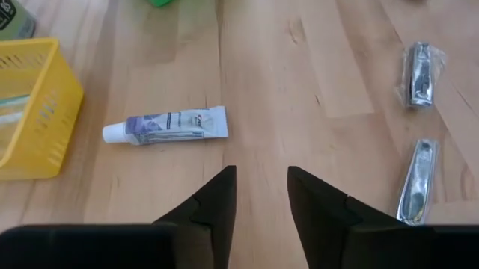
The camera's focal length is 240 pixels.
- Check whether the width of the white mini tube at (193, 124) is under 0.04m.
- yes
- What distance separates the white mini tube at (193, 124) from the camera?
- 0.199m
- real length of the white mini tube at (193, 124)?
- 0.101m
